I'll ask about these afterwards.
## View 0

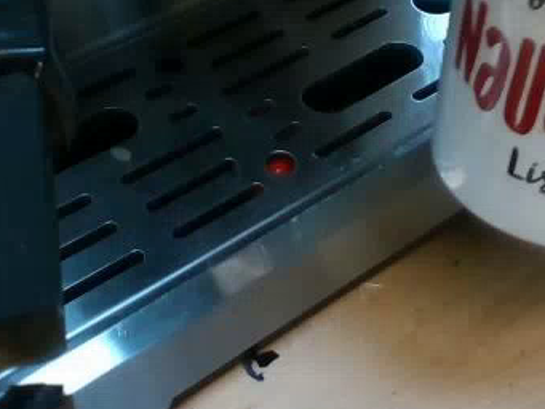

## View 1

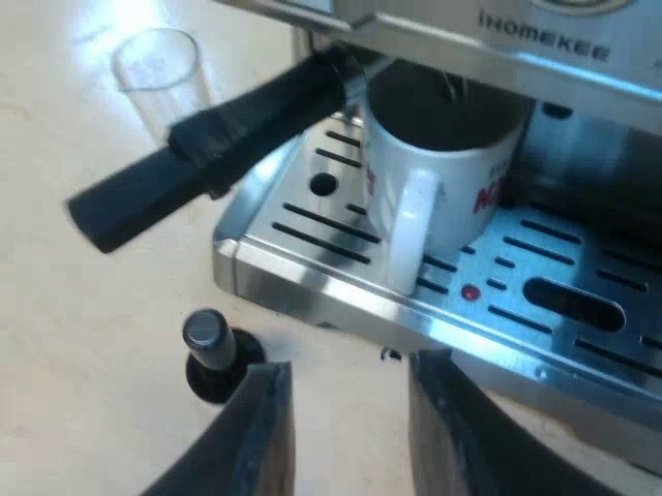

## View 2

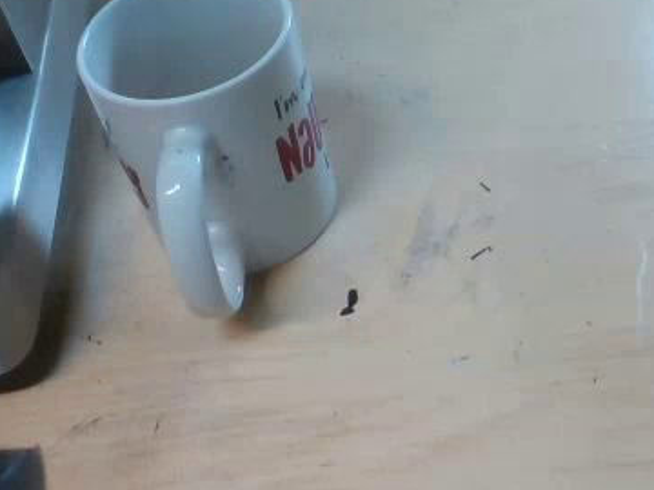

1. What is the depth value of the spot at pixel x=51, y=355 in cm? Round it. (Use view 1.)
41cm
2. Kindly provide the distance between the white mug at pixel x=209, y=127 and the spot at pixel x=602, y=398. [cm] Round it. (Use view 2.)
17cm
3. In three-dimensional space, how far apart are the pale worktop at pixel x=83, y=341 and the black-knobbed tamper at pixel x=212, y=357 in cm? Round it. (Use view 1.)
12cm
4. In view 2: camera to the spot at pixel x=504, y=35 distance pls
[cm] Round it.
53cm
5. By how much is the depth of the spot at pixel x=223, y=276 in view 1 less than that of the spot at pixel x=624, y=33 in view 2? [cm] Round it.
11cm
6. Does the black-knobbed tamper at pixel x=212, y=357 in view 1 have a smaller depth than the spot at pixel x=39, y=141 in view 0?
no
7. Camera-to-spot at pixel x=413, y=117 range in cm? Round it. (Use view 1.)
30cm
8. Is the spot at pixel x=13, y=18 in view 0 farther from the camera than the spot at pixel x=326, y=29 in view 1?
no
